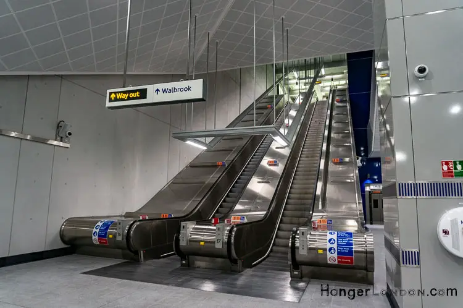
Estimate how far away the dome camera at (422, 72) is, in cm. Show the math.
Edge pixels: (421, 64), (421, 79)
Real size ≈ 17.9 cm
Size in the image = 79 − 64 = 15 px
Focal length ≈ 310 px
Distance from the camera = focal length × real size ÷ size in the image = 310 × 17.9 ÷ 15 = 369.9 cm
